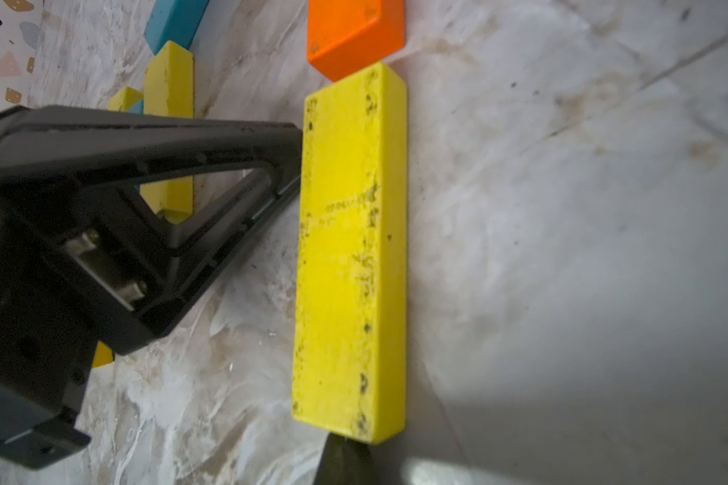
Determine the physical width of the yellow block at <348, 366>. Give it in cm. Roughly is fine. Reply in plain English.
3 cm wide.
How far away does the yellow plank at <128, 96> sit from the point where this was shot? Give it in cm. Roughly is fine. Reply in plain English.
Somewhere near 22 cm.
